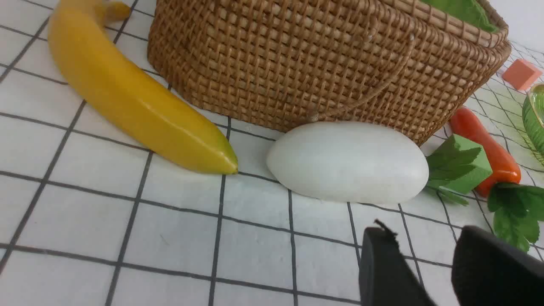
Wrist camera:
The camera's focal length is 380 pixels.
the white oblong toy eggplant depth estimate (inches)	10.4
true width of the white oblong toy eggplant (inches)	2.3
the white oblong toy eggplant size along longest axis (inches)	4.7
